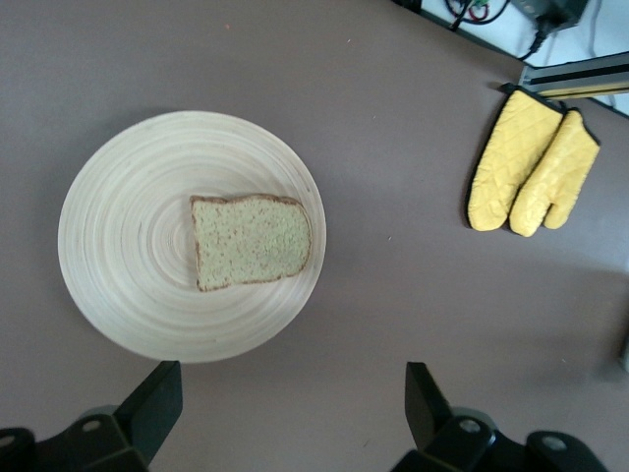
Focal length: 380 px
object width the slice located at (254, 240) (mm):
141
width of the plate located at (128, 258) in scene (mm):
302
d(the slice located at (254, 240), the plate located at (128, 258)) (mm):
146
